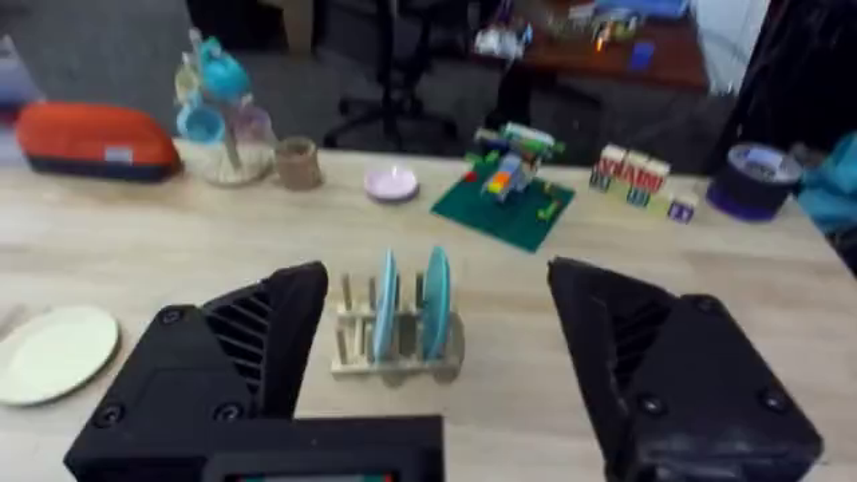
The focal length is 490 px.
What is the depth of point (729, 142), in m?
2.445
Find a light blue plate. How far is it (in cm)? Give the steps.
Position in the image: (435, 285)
Edge pixels: (435, 247), (435, 358)
Size in the image = 358 − 247 = 111 px
Real size ≈ 11.1 cm
Depth = focal length × real size / size in the image = 490 × 11.1 / 111 = 49.0 cm
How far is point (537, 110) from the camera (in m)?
2.694
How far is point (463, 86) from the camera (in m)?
2.915
